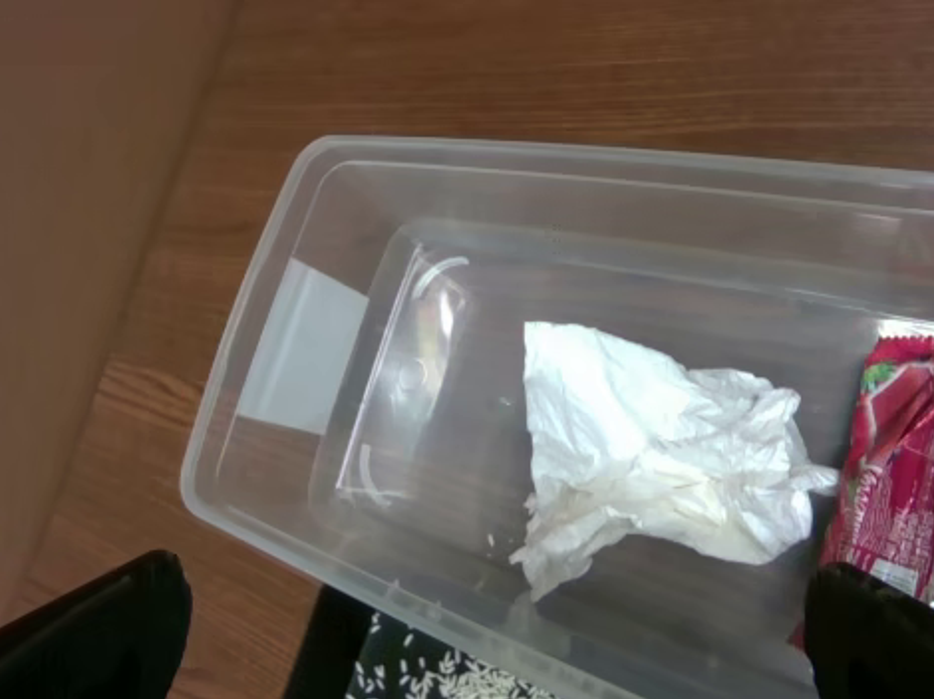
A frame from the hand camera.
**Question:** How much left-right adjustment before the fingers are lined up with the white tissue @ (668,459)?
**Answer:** Right: 0.071 m

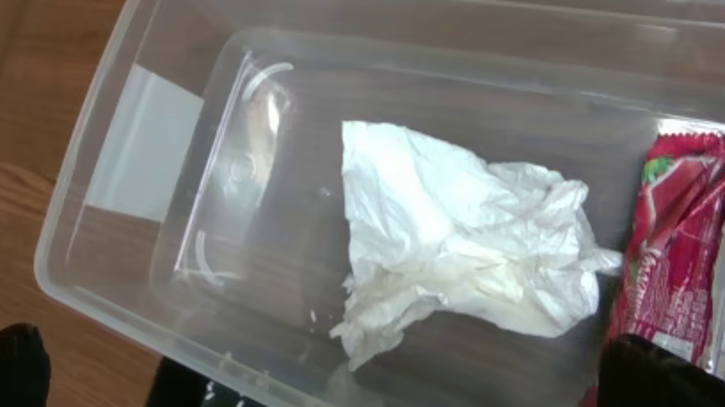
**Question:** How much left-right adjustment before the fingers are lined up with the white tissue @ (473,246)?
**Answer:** Right: 0.069 m

